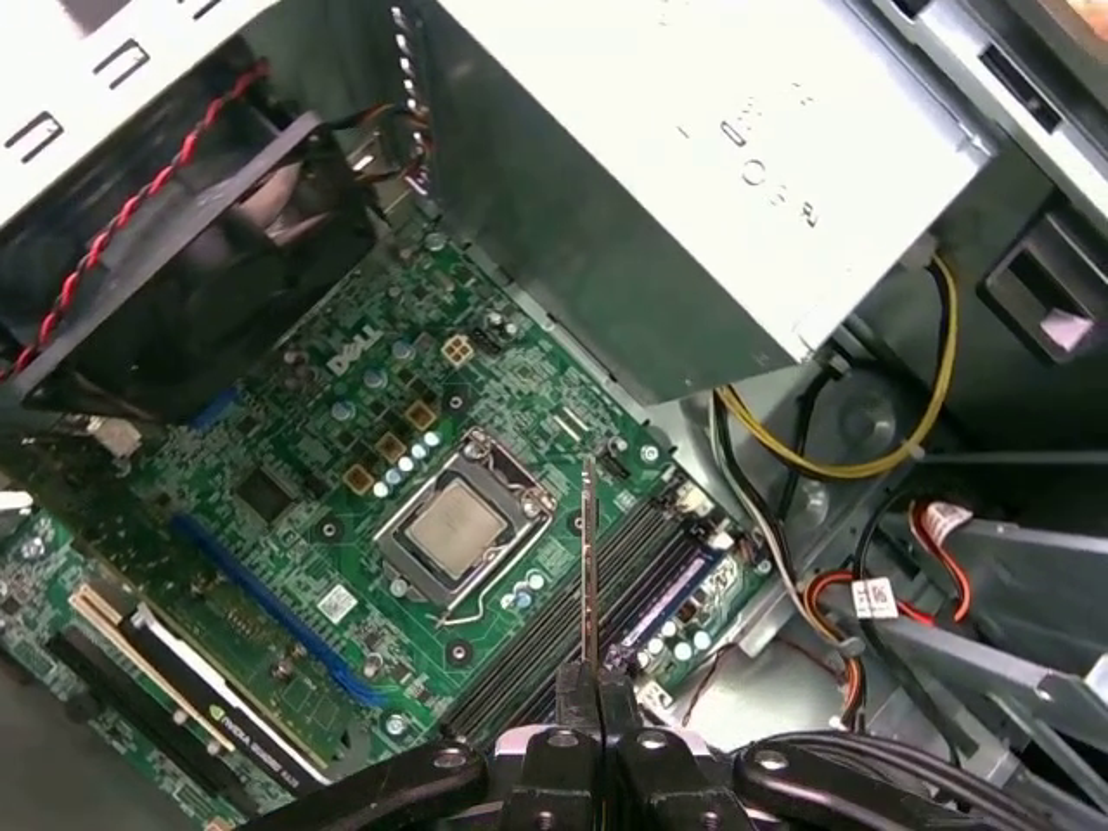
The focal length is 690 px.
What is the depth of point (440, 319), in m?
0.296
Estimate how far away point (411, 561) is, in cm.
28.3
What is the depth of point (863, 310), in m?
0.311
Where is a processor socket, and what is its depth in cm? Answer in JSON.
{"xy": [482, 509], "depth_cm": 28.8}
